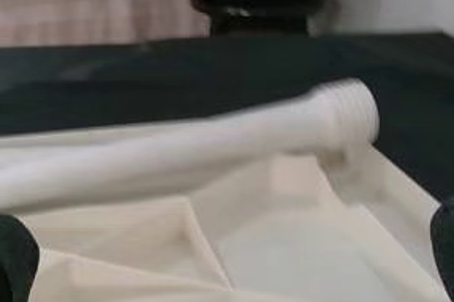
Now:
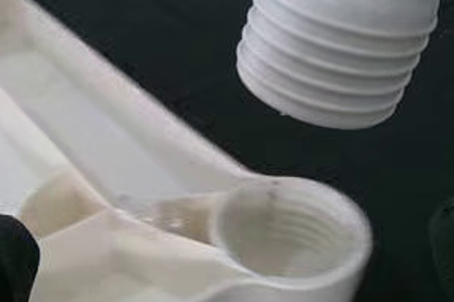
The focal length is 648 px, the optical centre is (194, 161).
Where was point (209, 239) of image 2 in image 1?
out of view
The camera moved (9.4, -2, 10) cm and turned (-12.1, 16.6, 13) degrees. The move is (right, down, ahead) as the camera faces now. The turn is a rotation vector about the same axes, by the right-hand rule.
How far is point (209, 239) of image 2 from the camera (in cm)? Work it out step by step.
Match in image 1: out of view, so can't triangulate
Depth by eye ~ 22.7 cm
